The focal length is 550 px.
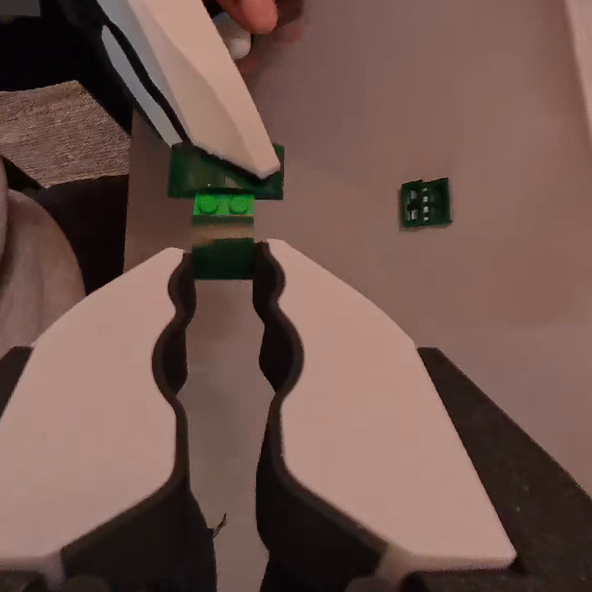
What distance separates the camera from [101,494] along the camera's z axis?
6.7 cm

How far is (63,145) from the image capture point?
1170 millimetres

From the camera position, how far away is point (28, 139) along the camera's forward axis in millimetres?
1200

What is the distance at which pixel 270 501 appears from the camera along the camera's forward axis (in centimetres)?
7.2

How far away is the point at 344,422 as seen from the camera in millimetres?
81

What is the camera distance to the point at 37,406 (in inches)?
3.06

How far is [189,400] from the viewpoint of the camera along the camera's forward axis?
217 millimetres

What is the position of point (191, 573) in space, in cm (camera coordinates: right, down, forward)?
(-4.0, 10.1, 19.8)

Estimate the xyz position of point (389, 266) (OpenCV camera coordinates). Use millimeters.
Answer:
(32, -10, 207)

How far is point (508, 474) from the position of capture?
7.7cm

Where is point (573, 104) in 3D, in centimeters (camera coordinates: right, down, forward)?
(9.2, -6.5, 20.2)

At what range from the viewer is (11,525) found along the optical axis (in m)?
0.062
